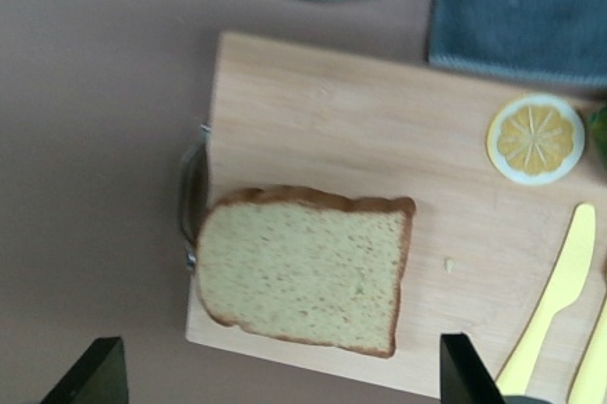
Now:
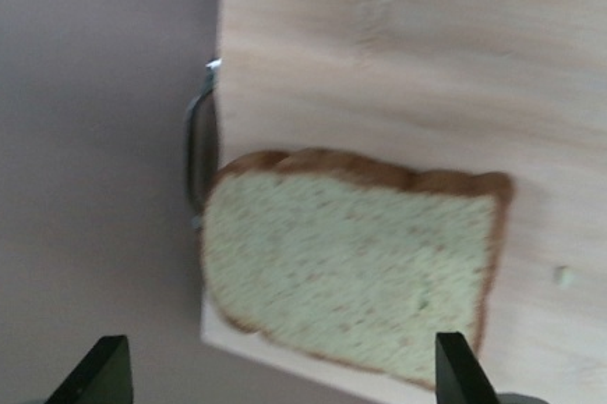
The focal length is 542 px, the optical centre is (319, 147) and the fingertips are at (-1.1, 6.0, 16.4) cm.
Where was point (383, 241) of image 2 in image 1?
[330, 247]
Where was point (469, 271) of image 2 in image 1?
[389, 264]
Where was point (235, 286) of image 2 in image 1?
[222, 289]
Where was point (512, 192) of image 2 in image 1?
[414, 210]
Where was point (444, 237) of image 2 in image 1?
[372, 242]
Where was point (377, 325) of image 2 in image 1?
[327, 308]
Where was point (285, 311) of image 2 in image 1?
[260, 305]
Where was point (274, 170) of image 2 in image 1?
[254, 202]
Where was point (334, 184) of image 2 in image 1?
[297, 209]
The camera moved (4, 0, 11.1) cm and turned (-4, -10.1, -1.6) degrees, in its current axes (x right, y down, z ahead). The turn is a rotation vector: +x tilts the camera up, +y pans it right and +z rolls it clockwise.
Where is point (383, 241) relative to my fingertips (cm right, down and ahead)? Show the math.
Same point in image 1: (330, 247)
Lens distortion: small
Corrected for the turn = (330, 247) rotated by (4, 10.1, 1.6) degrees = (424, 211)
Disparity in x = 424 − 383 = 41 px
Pixels from centre = 424 − 319 = 105 px
Depth = (focal length × move right − pixels from centre × move ahead) / disparity = (542 × 4 − 105 × 11.1) / 41 = (2168 − 1165.5) / 41 = 1002.5 / 41 = 24.5 cm
Right of the camera = (x − centre x) × depth / focal length = (383 − 319) × 24.5 / 542 = 2.9 cm
Down from the camera = (y − centre y) × depth / focal length = (241 − 147) × 24.5 / 542 = 4.2 cm
From the fingertips = (right, down, depth) − fingertips = (2.9, 4.2, 24.5) − (-1.1, 6.0, 16.4) = (4.0, -1.8, 8.1) cm
Would the fingertips close on that exact spot? no
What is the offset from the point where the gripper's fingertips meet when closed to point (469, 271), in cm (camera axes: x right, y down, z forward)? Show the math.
Same point in image 1: (389, 264)
Lens distortion: small
Corrected for the turn = (389, 264) rotated by (4, 10.1, 1.6) degrees = (485, 232)
Disparity in y = 232 − 271 = -39 px
Pixels from centre = 232 − 147 = 85 px
Depth = (focal length × move down − pixels from centre × move ahead) / disparity = (542 × 0 − 85 × 11.1) / (-39) = (0 − 943.5) / (-39) = -943.5 / (-39) = 24.2 cm
Right of the camera = (x − centre x) × depth / focal length = (469 − 319) × 24.2 / 542 = 6.7 cm
Down from the camera = (y − centre y) × depth / focal length = (271 − 147) × 24.2 / 542 = 5.5 cm
From the fingertips = (right, down, depth) − fingertips = (6.7, 5.5, 24.2) − (-1.1, 6.0, 16.4) = (7.8, -0.5, 7.8) cm
Would the fingertips close on that exact spot? no
